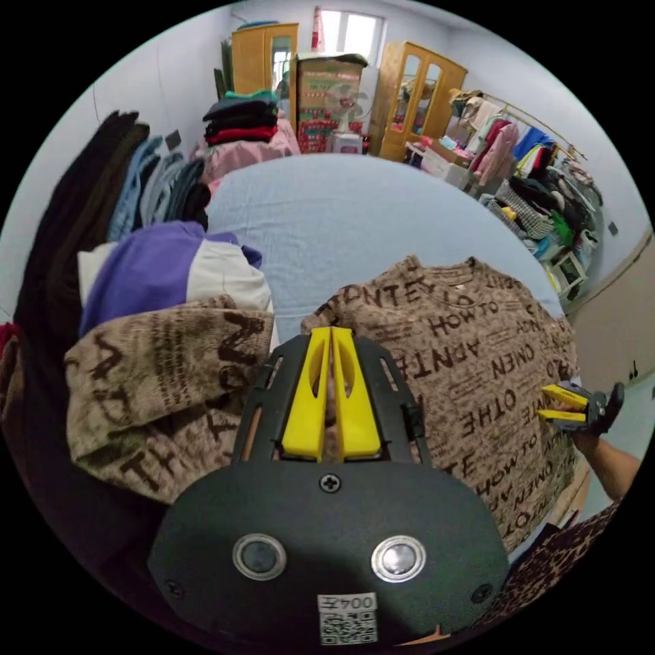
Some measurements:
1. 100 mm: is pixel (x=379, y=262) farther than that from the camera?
Yes.
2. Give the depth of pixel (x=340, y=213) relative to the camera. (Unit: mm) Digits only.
351
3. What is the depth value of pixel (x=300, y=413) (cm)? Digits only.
7.3
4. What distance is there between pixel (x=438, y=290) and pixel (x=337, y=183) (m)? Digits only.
0.362
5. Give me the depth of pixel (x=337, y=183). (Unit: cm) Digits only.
39.9
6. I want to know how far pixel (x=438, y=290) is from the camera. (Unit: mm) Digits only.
298
